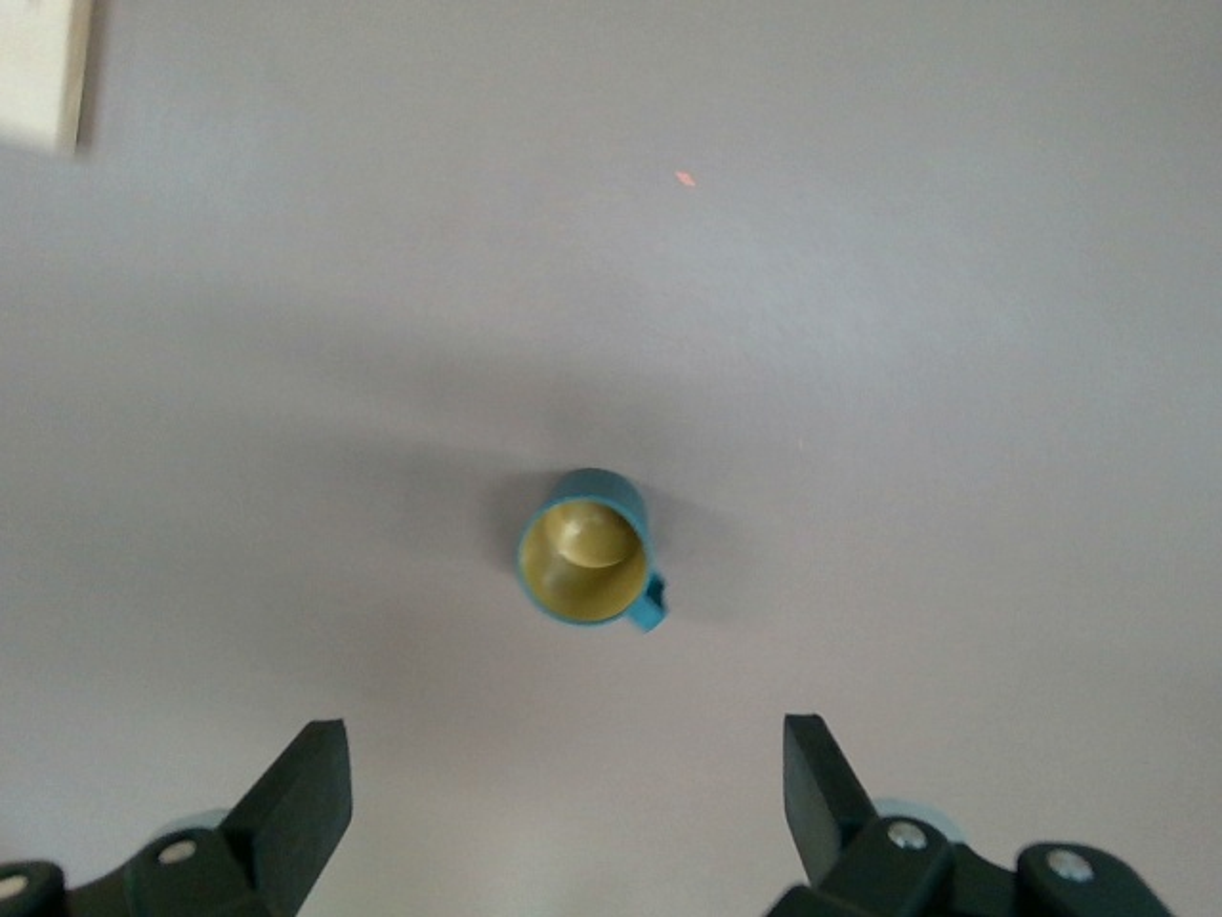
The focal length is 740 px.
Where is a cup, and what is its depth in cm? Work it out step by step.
Location: (587, 572)
Edge pixels: (591, 469), (591, 623)
Apparent span = 623 - 469 = 154 px
True span ≈ 10.7 cm
Distance from the camera = focal length × true span / apparent span = 740 × 10.7 / 154 = 51.4 cm
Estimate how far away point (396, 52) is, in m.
0.482
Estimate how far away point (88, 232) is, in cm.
51.5
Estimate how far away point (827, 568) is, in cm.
52.7
